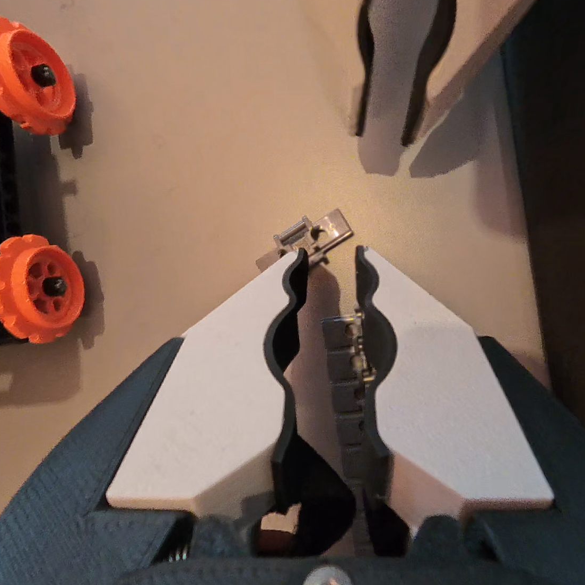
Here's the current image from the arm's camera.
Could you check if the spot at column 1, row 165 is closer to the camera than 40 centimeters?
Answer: Yes.
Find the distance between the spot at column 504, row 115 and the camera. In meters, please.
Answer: Roughly 0.150 meters.
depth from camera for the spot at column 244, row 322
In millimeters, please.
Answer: Roughly 100 millimeters.
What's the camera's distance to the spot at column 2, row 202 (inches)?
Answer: Roughly 6.8 inches.
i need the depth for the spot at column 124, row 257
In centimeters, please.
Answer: Roughly 18.7 centimeters.
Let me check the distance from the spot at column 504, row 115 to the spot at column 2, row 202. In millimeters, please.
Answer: Roughly 190 millimeters.
